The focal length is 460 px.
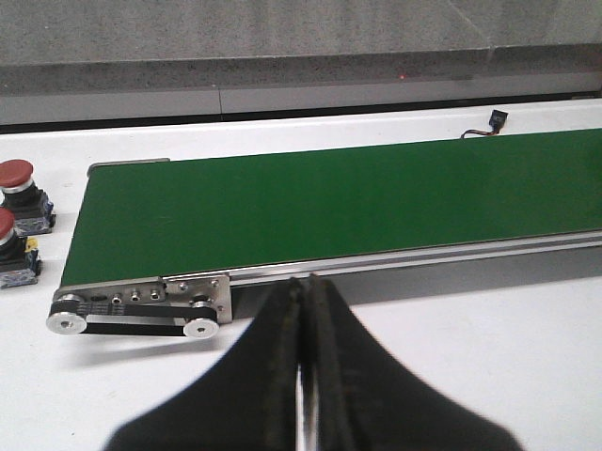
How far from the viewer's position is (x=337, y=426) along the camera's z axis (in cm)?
6.4

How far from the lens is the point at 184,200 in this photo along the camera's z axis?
0.43 m

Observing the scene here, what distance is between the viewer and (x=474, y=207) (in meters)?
0.43

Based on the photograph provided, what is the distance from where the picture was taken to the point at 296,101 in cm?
65.1

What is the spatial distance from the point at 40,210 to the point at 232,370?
18.38 inches

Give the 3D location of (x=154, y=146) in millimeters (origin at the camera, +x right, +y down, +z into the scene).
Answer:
(-191, -76, 599)

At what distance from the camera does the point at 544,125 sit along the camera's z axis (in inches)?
26.17

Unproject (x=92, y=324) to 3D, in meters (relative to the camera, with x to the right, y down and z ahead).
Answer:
(-0.159, 0.091, 0.354)

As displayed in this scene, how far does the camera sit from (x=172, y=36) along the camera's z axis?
620mm

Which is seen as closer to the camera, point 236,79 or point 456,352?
point 456,352

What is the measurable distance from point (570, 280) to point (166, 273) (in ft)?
1.26

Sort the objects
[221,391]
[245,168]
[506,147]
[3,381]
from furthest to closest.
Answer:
[506,147], [245,168], [3,381], [221,391]

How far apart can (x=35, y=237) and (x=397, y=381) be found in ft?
1.64

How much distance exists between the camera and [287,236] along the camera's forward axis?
1.306 ft

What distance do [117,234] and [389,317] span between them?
0.25 meters

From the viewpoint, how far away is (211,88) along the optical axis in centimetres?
61.2

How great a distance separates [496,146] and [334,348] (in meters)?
0.48

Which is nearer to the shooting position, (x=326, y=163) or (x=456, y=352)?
(x=456, y=352)

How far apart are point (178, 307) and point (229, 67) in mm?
343

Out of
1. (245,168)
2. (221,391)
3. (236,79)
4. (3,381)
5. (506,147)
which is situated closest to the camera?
(221,391)

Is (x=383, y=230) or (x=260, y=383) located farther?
(x=383, y=230)

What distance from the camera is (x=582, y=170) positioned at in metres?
0.47

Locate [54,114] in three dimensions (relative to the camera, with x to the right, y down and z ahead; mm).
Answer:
(-323, -118, 606)
